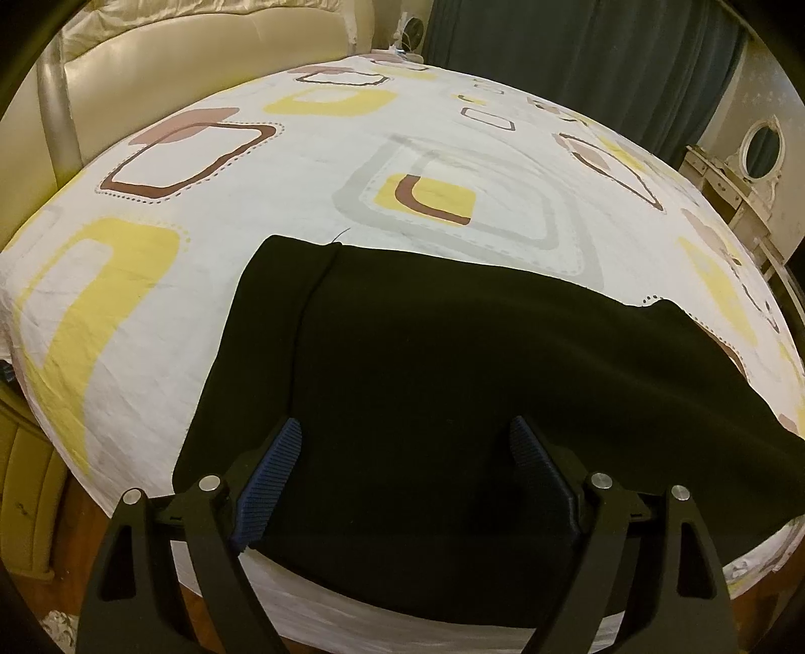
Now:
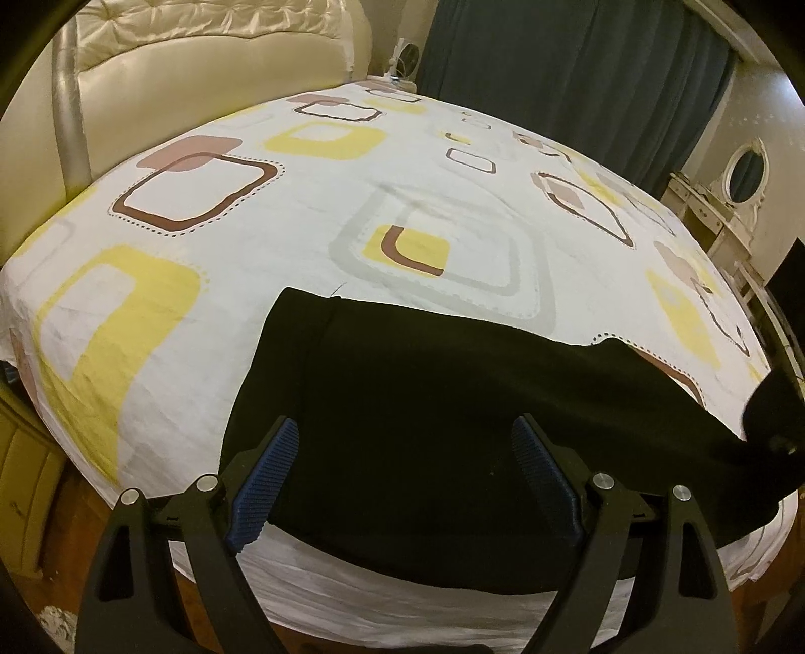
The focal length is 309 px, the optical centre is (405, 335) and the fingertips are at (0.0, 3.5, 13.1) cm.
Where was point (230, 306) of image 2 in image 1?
[212, 265]
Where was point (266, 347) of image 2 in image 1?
[243, 310]
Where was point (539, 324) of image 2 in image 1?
[586, 281]
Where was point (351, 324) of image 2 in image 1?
[356, 275]
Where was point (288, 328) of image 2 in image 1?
[271, 284]
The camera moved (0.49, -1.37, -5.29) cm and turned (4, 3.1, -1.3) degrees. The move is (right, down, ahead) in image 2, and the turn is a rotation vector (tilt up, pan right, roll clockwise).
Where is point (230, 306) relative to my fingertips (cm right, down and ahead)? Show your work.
Match in image 1: (212, 265)
Lens distortion: too large to triangulate
Estimated depth: about 22.0 cm
Right of the camera: about -14.1 cm
Down from the camera: about -2.4 cm
Offset = (right, down, depth) - fingertips = (-14.1, -2.4, 22.0) - (0.0, 3.5, 13.1) = (-14.1, -5.9, 8.9) cm
Would closing now pinch that exact spot? no
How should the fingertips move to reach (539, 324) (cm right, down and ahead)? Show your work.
Match in image 1: (586, 281)
Lens distortion: too large to triangulate
Estimated depth: about 28.0 cm
Right of the camera: about 13.0 cm
Down from the camera: about -1.1 cm
Offset = (right, down, depth) - fingertips = (13.0, -1.1, 28.0) - (0.0, 3.5, 13.1) = (13.0, -4.6, 14.9) cm
Would closing now pinch that exact spot? no
